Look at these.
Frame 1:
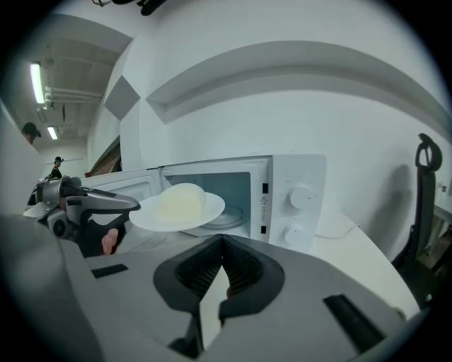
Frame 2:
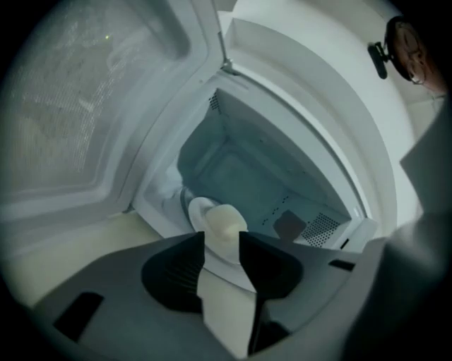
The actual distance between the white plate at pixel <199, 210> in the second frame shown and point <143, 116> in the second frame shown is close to 148 mm.
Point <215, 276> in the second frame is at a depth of 143 mm.
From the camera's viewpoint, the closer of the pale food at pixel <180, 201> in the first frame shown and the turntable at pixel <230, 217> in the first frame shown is the pale food.
